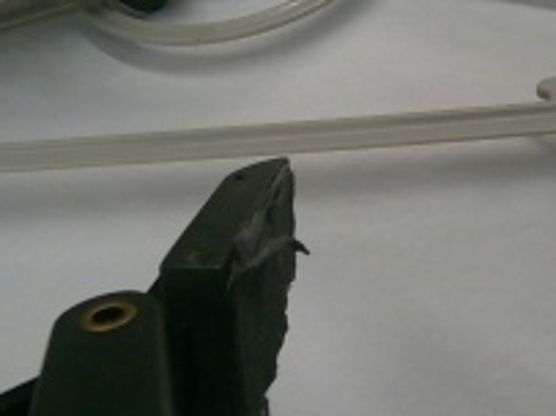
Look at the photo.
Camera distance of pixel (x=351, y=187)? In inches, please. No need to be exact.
8 inches
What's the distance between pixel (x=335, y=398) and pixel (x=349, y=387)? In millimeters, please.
5 millimeters
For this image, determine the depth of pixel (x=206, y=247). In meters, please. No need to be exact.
0.08 meters
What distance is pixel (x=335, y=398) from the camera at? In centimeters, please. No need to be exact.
16 centimeters
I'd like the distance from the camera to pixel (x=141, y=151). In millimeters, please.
196 millimeters
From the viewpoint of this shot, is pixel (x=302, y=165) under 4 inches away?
No
